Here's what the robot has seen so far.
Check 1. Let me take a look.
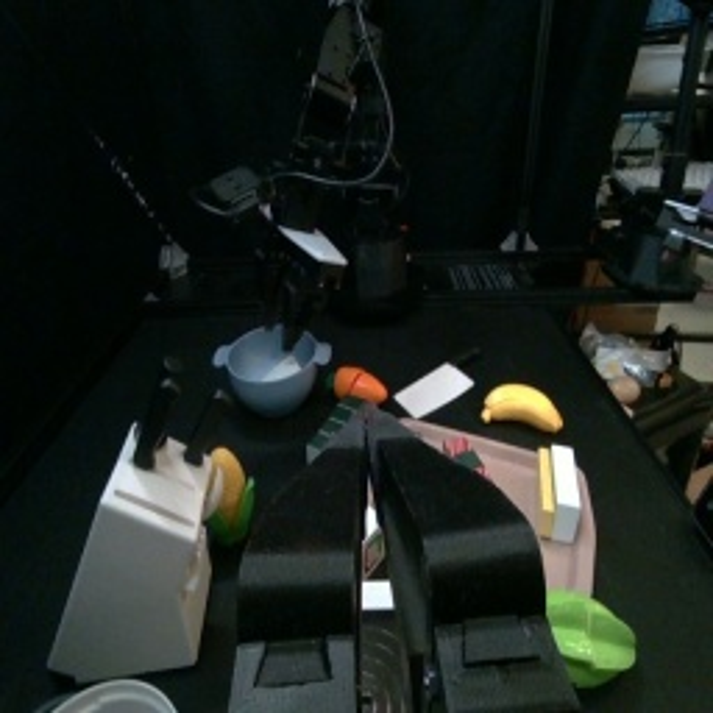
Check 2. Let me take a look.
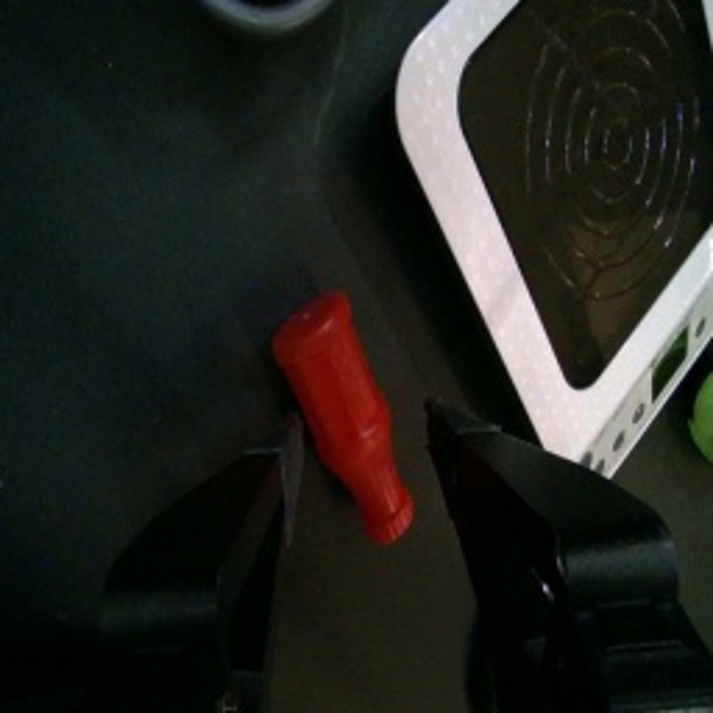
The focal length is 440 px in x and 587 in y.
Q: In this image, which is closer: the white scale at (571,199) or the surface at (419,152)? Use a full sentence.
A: Of the white scale at (571,199) and the surface at (419,152), the lower depth value goes to the surface at (419,152).
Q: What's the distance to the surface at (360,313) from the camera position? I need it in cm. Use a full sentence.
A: Looking through the camera, the surface at (360,313) is about 15.9 centimetres away.
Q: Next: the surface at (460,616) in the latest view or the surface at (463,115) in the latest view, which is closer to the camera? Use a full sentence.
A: Looking at the surface at (460,616) in the latest view and the surface at (463,115) in the latest view, the camera sits closer to the surface at (463,115) in the latest view.
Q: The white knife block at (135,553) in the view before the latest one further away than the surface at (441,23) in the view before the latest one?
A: nope
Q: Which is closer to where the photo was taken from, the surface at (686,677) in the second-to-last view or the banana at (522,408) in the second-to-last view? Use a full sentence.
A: Between the surface at (686,677) in the second-to-last view and the banana at (522,408) in the second-to-last view, the lens is nearest to the surface at (686,677) in the second-to-last view.
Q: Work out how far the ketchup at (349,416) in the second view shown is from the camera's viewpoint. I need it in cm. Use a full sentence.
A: The estimated depth of the ketchup at (349,416) in the second view shown from the camera is 14.2 centimetres.
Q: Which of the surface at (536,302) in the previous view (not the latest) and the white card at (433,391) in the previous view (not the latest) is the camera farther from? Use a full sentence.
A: For the surface at (536,302) in the previous view (not the latest) versus the white card at (433,391) in the previous view (not the latest), the deeper object is the surface at (536,302) in the previous view (not the latest).
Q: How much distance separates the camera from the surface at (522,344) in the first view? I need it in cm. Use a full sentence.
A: Measured from the camera, the surface at (522,344) in the first view is 62.8 centimetres away.
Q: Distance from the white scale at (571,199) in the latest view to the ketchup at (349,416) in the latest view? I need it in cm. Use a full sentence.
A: The segment joining the ketchup at (349,416) in the latest view and the white scale at (571,199) in the latest view has a length of 9.9 centimetres.
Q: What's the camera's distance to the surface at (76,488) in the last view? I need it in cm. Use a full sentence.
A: The depth of the surface at (76,488) in the last view is 13.8 centimetres.
